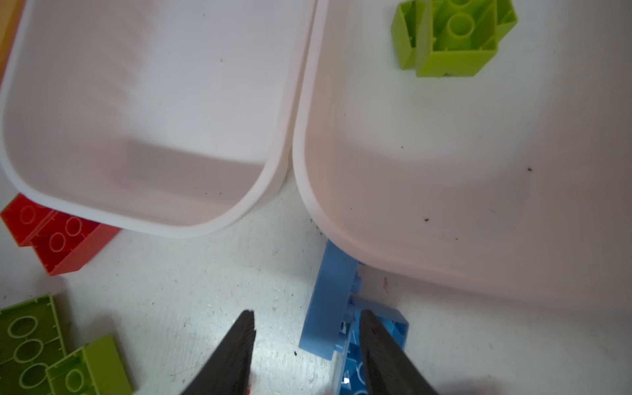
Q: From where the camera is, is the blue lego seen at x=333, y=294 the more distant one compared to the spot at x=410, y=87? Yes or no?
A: no
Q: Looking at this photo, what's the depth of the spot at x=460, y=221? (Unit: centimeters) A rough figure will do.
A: The camera sees the spot at x=460, y=221 at a depth of 15cm.
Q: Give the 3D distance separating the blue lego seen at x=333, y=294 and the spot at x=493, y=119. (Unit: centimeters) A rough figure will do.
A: Measured point to point, the blue lego seen at x=333, y=294 and the spot at x=493, y=119 are 15cm apart.
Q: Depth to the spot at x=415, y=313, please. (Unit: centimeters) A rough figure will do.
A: The spot at x=415, y=313 lies at roughly 15cm from the camera.
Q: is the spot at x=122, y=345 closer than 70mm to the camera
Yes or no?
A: no
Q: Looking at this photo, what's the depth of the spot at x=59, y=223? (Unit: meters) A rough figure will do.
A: The spot at x=59, y=223 lies at roughly 0.16m from the camera.
